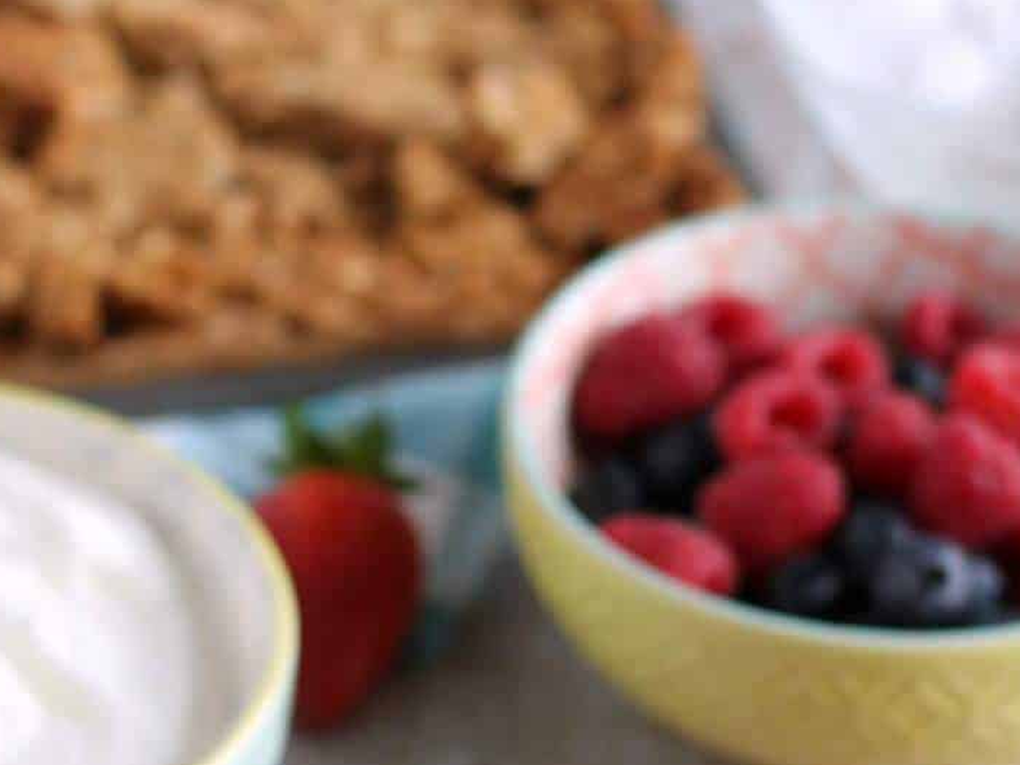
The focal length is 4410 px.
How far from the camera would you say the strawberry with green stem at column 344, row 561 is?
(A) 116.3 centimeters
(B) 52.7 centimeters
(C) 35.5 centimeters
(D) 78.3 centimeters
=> (D) 78.3 centimeters
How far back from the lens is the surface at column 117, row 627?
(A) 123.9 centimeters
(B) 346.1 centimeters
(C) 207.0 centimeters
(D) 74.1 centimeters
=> (D) 74.1 centimeters
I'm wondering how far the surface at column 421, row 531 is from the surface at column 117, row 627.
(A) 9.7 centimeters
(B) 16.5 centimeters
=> (A) 9.7 centimeters
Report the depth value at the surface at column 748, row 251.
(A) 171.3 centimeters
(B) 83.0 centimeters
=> (B) 83.0 centimeters
